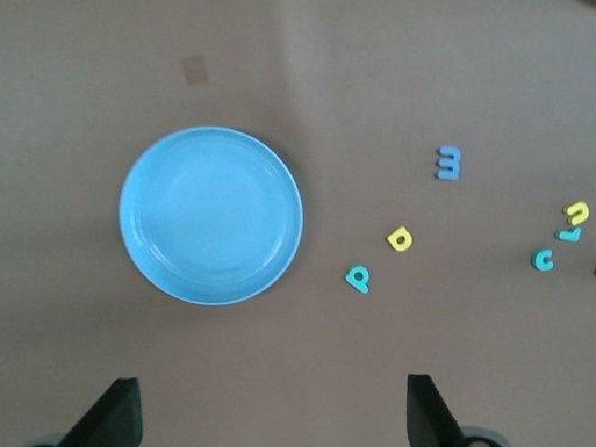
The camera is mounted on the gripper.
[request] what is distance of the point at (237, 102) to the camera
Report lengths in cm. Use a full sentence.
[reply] The point at (237, 102) is at a depth of 49.4 cm.
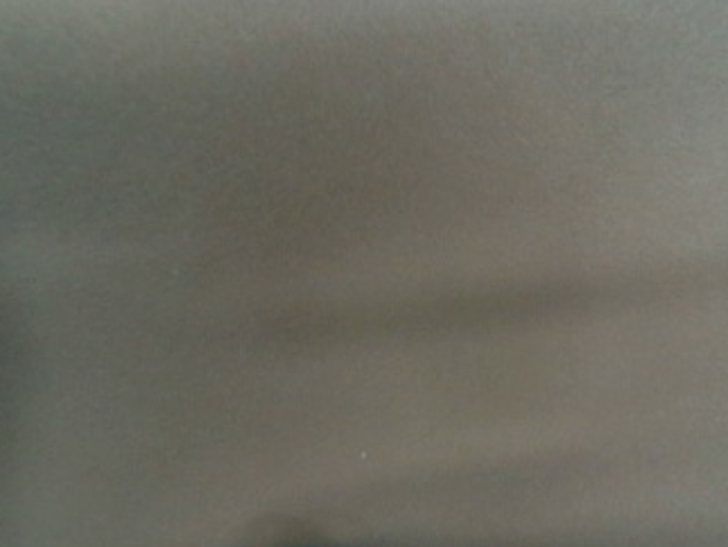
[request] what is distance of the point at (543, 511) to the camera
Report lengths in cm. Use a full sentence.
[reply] The point at (543, 511) is at a depth of 16.3 cm.
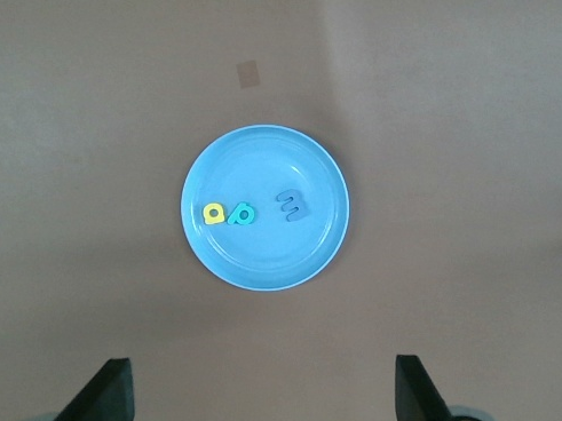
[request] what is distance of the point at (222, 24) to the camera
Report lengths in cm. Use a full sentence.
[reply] The point at (222, 24) is at a depth of 51.9 cm.
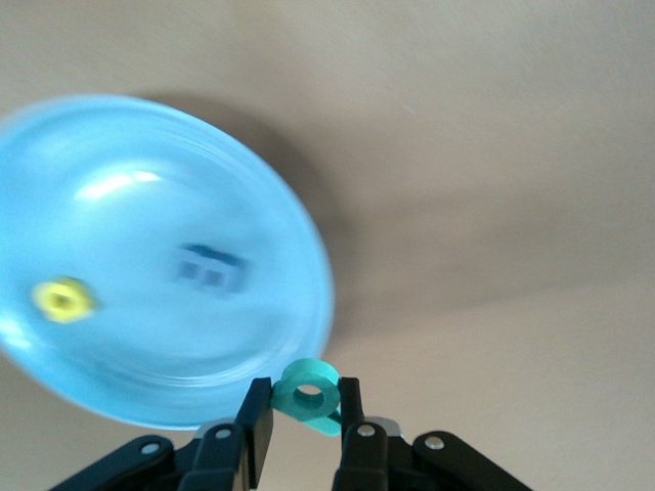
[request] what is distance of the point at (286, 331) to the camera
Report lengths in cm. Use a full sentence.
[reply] The point at (286, 331) is at a depth of 23.7 cm.
